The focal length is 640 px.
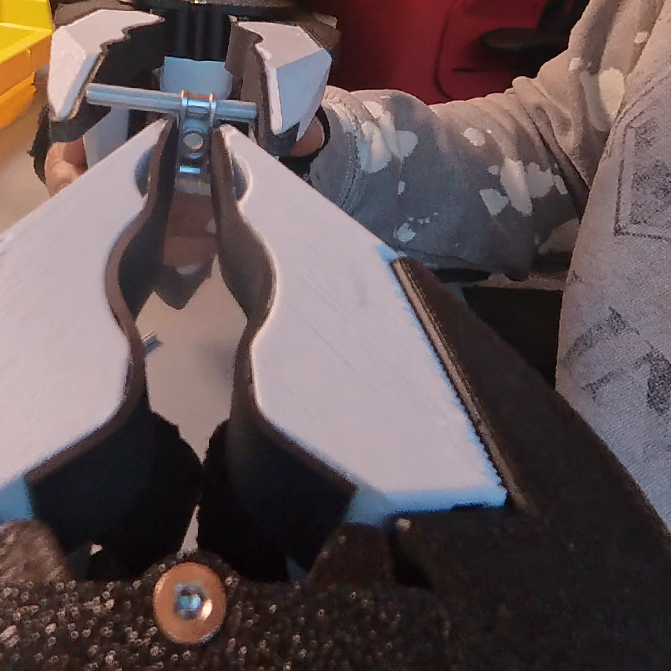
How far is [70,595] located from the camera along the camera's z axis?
0.06 meters

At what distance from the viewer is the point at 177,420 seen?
0.909 ft

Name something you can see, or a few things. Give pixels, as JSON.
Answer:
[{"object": "cross axle", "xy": [186, 108]}]

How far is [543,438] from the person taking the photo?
80mm

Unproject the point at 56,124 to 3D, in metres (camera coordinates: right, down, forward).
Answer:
(-0.061, -0.046, 0.125)

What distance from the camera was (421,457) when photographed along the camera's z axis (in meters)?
0.07

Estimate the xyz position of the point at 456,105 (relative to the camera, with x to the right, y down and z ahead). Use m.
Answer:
(0.071, -0.139, 0.382)

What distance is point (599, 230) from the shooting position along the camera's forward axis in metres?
0.27

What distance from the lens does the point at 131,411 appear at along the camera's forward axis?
0.07 metres

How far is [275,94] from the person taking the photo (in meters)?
0.15

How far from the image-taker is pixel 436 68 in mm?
1032
